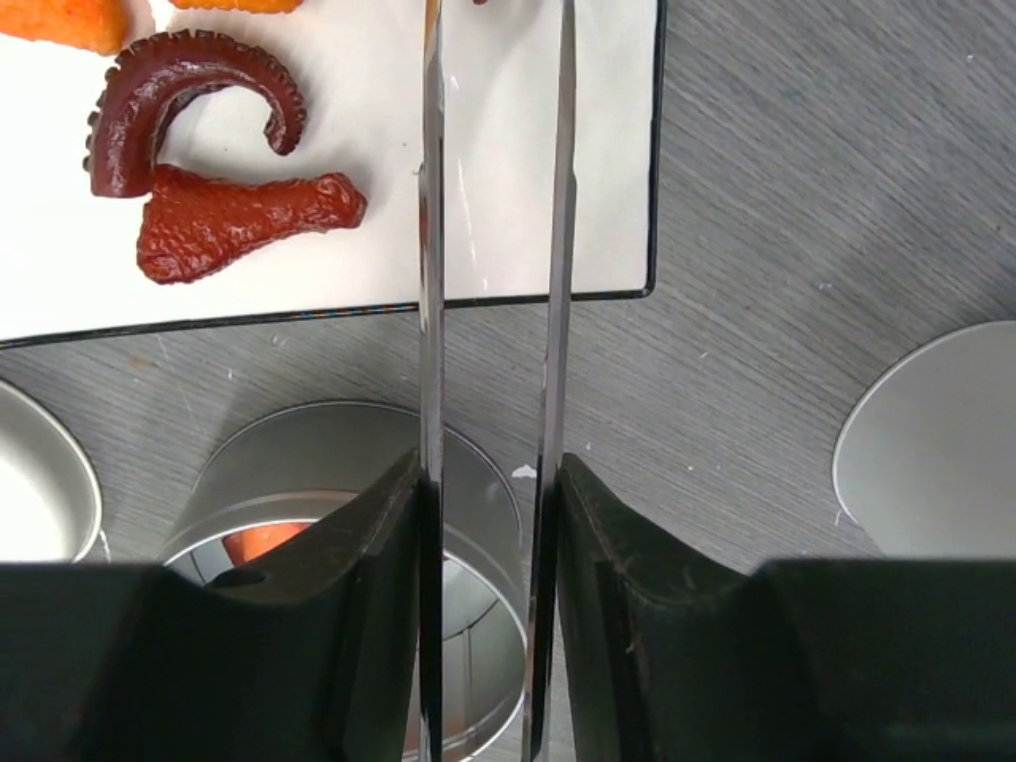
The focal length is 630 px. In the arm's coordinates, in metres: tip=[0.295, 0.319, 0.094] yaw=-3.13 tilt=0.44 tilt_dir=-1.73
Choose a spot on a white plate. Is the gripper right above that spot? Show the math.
White plate: pixel (72, 278)
Spot straight below the gripper: (476, 342)
Gap right in the image ≈ -0.119 m
Gap up in the image ≈ 0.032 m
Image right, in the arm's axes = (cos(yaw), sin(yaw)) = (cos(-3.13), sin(-3.13)) = (-1.000, -0.012)
Image up, in the arm's axes = (-sin(yaw), cos(yaw)) = (0.012, -1.000)
Move = gap right × image right + gap up × image up = -0.119 × (-1.000, -0.012) + 0.032 × (0.012, -1.000) = (0.119, -0.031) m
New position = tip + move = (0.295, 0.319) + (0.119, -0.031) = (0.414, 0.288) m
Length of the move = √(0.119² + (-0.031)²) = 0.123 m
Lined up (within 0.02 m)? 0.123 ≥ 0.02, so no
